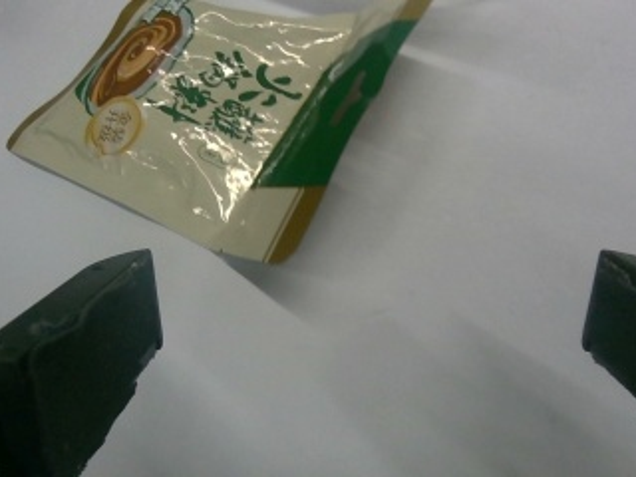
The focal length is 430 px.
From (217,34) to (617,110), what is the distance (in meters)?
0.17

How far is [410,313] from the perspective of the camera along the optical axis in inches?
5.36

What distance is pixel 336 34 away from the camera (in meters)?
0.20

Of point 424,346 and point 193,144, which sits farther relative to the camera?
point 193,144

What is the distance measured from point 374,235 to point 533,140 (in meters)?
0.07

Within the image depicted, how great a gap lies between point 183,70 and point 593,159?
0.17m

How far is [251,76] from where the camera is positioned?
193 mm

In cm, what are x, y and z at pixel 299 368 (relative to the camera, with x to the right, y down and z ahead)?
(-0.6, 4.0, 13.4)

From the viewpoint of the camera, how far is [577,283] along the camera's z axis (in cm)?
13.1

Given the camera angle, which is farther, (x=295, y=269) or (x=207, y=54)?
(x=207, y=54)

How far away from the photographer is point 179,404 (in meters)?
0.14

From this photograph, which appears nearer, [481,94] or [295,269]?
[295,269]

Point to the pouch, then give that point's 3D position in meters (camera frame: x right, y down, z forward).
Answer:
(221, 120), at (-0.040, -0.050, 0.182)

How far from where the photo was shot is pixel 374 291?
14.2cm

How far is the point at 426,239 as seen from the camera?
0.485ft

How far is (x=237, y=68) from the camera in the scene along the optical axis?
0.641ft

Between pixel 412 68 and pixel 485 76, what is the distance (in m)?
0.03

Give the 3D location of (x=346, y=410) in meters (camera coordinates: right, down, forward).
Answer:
(0.008, 0.050, 0.125)
